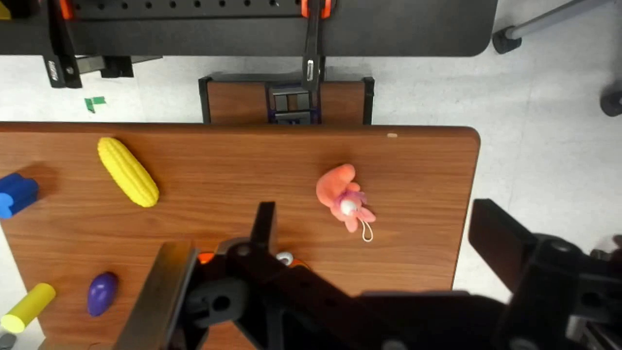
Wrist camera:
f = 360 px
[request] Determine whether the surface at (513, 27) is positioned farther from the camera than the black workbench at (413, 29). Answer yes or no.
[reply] Yes.
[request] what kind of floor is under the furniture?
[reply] it's a pale, whitish-grey floor.
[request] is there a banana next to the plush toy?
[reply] no, there isn't
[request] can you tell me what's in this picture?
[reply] a robot gripper hangs over a wooden table with a toy corn cob, a small pinkish-orange plush toy, a purple object and a few other colorful things on it.
